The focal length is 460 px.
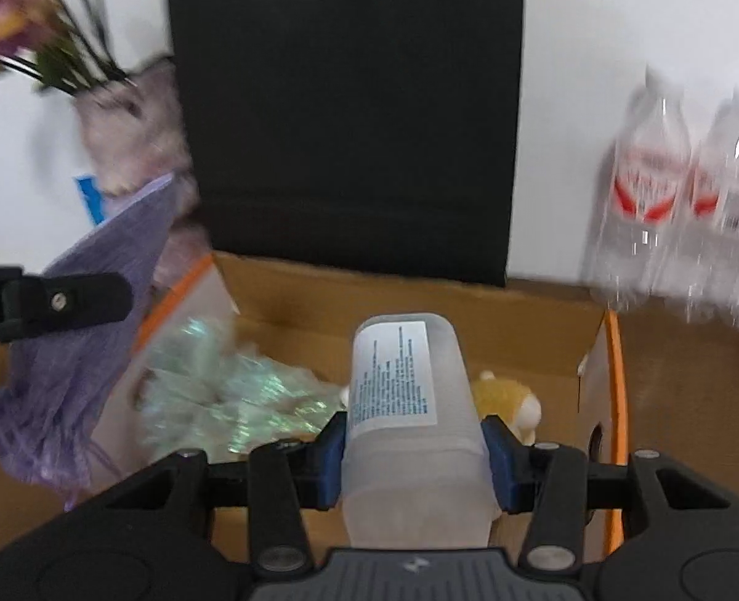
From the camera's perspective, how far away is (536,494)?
0.09 m

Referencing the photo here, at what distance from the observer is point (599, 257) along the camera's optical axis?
1.254 feet

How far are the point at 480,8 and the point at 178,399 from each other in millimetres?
311

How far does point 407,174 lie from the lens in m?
0.30

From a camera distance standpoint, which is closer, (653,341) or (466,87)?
(466,87)

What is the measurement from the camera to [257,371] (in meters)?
0.31

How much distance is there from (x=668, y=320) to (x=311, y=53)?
38.9cm

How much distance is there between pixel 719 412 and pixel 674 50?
304 mm

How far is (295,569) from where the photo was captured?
2.12 inches

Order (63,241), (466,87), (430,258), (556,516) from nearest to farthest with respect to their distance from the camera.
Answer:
(556,516) → (466,87) → (430,258) → (63,241)

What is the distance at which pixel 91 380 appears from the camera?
0.15 metres

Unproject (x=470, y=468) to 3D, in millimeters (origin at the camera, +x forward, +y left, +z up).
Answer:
(104, -24, -41)

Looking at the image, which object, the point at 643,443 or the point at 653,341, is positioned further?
the point at 653,341

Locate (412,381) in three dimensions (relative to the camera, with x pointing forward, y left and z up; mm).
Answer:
(127, -12, -23)

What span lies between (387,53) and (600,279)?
29.2 cm

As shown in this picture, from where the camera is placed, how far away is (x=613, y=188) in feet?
1.07

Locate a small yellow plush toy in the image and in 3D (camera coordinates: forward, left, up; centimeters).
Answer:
(507, 399), at (26.8, -8.4, -6.1)

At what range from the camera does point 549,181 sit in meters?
0.39
